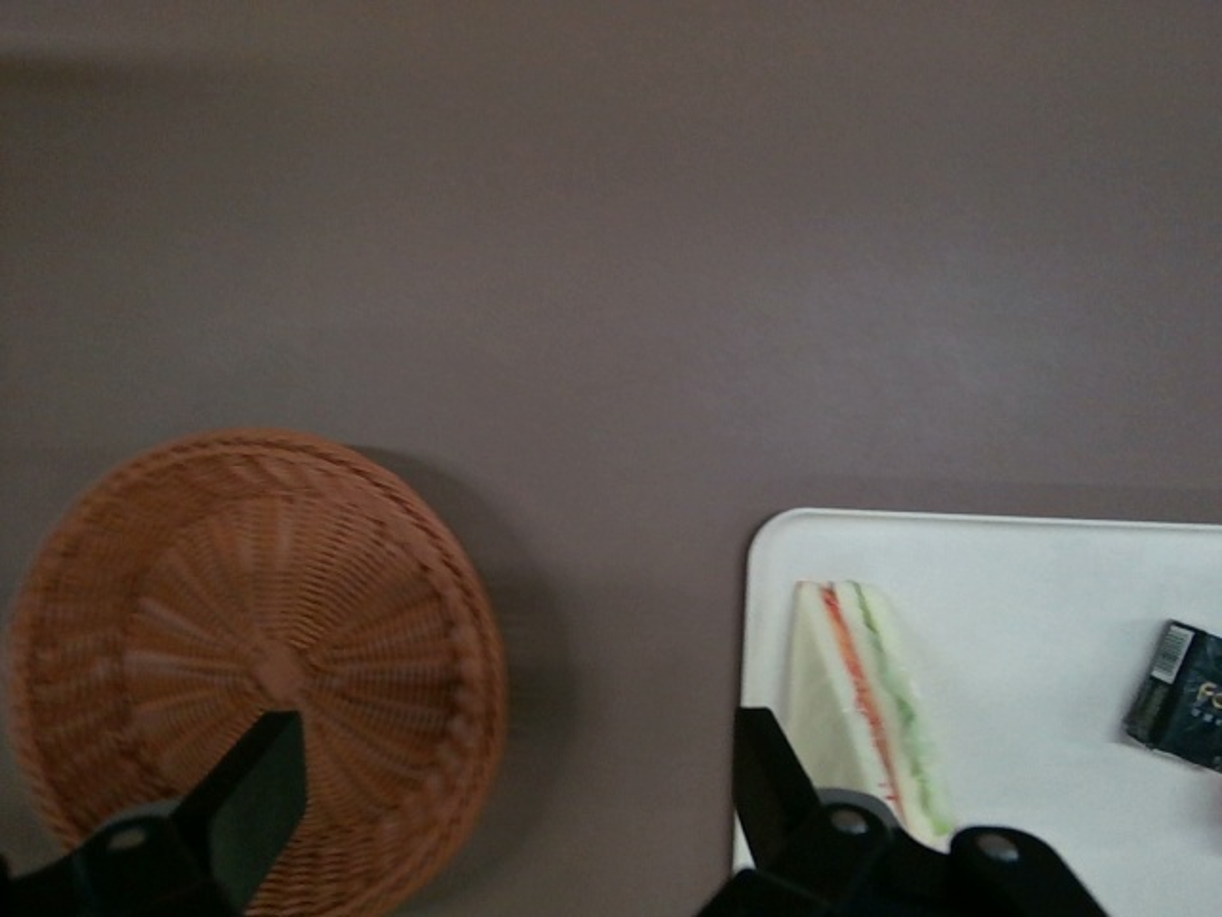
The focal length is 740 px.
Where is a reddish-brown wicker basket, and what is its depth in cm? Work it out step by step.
Location: (243, 574)
Edge pixels: (30, 579), (500, 756)
Size in the image = sqrt((500 - 30)^2 + (756 - 579)^2) = 502 px
Physical size ≈ 29.1 cm
Depth = focal length * physical size / size in the image = 740 * 29.1 / 502 = 42.9 cm
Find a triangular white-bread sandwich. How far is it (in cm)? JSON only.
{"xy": [854, 726], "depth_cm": 38.1}
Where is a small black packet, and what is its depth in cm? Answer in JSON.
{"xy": [1173, 717], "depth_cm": 40.6}
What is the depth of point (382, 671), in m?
0.453
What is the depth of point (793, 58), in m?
0.443
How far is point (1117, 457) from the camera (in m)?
0.435
